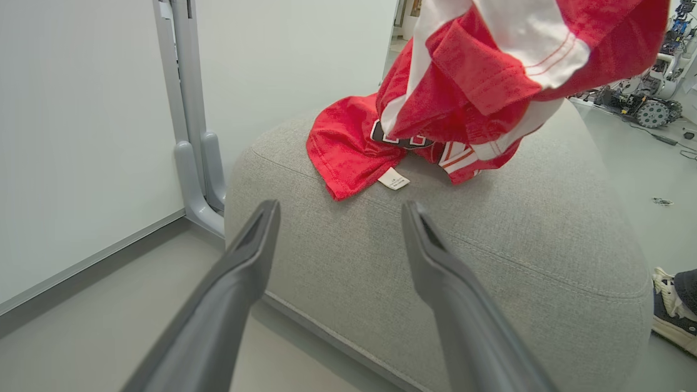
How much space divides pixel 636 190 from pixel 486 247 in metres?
1.622

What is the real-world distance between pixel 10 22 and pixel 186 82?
282 mm

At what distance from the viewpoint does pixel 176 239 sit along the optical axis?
0.729 meters

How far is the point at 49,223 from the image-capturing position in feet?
1.540

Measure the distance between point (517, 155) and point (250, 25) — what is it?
62.0cm

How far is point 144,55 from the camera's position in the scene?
525 millimetres

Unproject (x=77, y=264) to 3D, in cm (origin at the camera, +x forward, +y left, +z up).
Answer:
(53.0, 51.8, -12.9)

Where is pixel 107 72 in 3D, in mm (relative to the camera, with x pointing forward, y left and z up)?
(483, 399, 207)

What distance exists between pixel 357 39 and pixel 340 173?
2.908ft

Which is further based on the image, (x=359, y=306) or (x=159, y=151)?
(x=159, y=151)

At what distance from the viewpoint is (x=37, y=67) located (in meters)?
0.399

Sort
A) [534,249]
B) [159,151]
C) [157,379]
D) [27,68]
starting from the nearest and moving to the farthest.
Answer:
[157,379]
[534,249]
[27,68]
[159,151]

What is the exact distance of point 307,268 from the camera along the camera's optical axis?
1.366 ft

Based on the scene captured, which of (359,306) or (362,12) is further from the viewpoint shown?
(362,12)

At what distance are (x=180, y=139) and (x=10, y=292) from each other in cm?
40.5

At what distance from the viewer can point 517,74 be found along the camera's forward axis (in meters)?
0.181

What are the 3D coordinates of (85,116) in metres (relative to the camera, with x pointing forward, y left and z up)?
(0.474, 0.433, 0.133)

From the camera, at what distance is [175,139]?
2.085ft

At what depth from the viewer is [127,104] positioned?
0.525 m

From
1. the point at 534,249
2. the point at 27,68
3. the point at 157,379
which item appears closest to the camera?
the point at 157,379

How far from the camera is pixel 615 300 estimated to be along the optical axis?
0.945ft

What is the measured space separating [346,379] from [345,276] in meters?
0.243

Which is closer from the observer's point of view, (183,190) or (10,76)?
(10,76)
